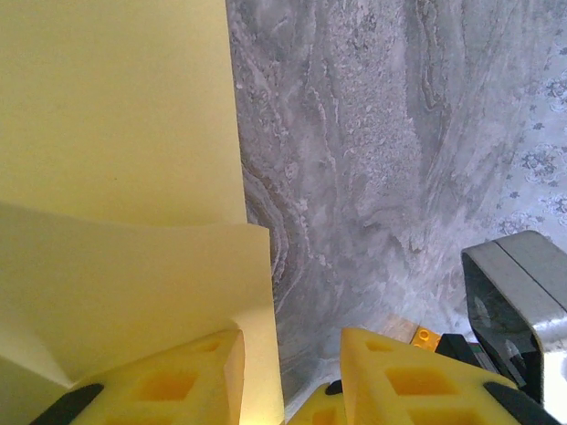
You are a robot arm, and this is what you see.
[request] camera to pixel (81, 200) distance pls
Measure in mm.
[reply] 60 millimeters
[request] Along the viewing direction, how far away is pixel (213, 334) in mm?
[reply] 86 millimeters
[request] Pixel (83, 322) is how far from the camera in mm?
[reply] 64 millimeters
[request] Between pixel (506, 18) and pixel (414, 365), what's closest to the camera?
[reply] pixel (414, 365)
